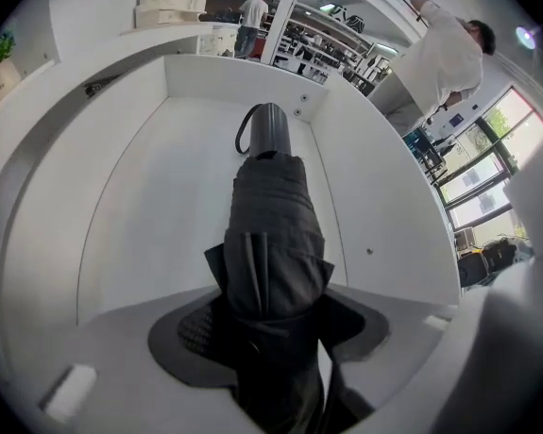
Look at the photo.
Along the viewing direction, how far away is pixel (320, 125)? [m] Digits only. 0.24
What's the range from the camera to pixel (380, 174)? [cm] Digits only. 14
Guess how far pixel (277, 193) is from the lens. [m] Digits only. 0.09
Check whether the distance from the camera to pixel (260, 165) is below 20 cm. Yes
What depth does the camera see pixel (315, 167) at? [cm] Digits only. 22
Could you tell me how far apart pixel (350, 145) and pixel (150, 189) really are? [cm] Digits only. 26
